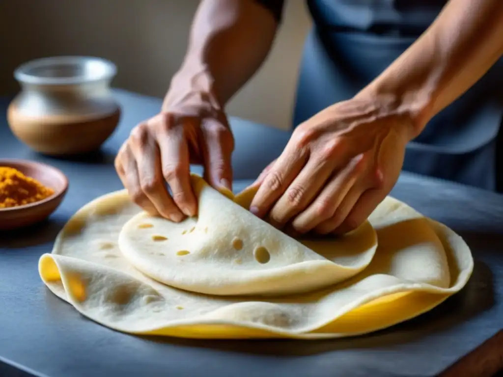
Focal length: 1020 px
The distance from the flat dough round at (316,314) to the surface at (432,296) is 102 millimeters.
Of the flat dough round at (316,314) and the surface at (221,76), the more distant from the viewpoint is the surface at (221,76).
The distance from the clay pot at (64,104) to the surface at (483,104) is 478 millimeters.
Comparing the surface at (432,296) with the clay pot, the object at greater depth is the clay pot.
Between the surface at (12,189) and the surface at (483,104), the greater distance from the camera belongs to the surface at (483,104).
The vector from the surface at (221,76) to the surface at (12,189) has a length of 319 millimeters.
